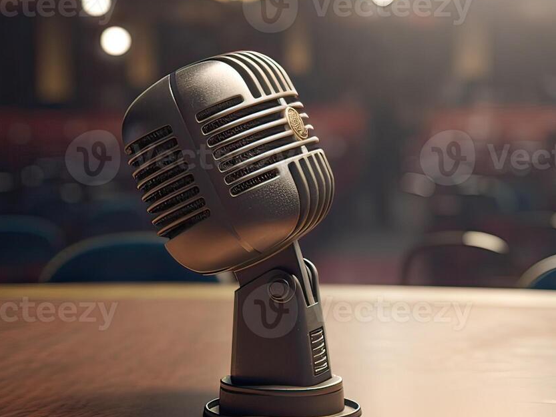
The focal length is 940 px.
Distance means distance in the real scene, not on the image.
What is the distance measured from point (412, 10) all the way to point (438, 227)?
780cm

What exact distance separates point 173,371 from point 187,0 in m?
11.9

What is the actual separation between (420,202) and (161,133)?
9.13 m

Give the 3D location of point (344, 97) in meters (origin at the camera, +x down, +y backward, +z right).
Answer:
(-1.57, -13.27, 0.95)

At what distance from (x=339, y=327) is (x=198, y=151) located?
65cm

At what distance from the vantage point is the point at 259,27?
13.1 metres

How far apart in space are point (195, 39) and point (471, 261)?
35.4 feet

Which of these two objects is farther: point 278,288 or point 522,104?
point 522,104

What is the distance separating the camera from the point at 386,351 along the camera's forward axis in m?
1.23

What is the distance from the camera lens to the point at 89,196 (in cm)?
622

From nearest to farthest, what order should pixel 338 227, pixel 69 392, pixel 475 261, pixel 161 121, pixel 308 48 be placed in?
pixel 161 121 < pixel 69 392 < pixel 475 261 < pixel 338 227 < pixel 308 48

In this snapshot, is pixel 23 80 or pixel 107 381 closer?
pixel 107 381

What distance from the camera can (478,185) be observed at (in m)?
6.11

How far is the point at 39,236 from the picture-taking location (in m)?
2.99

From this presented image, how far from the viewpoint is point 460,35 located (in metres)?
13.4

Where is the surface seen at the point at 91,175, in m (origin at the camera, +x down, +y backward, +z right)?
(-0.28, -8.09, -1.59)

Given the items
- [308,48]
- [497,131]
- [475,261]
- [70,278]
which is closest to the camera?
[70,278]

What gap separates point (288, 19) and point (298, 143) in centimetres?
1196

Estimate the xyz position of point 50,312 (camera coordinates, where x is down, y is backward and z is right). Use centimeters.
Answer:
(17, -156, -37)

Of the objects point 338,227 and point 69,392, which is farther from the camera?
point 338,227

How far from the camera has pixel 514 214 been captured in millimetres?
4646

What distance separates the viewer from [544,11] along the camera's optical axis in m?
13.0

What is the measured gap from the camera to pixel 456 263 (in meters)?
2.81
